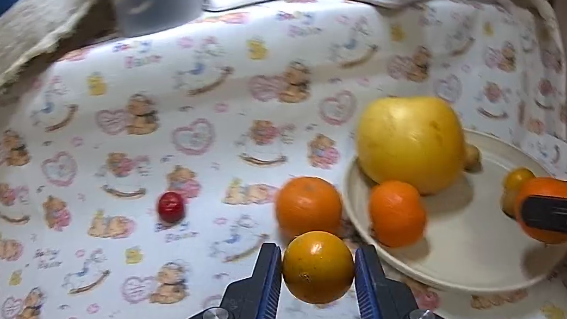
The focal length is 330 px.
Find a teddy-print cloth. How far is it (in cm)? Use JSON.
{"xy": [99, 185], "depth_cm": 25.5}
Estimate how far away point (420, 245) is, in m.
0.229
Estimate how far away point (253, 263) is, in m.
0.228
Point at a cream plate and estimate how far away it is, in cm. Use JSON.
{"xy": [474, 267], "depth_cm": 21.0}
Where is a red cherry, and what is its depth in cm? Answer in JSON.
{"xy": [169, 205], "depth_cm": 25.6}
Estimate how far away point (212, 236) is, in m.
0.251
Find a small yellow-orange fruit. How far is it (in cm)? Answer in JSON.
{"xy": [318, 267], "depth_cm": 11.5}
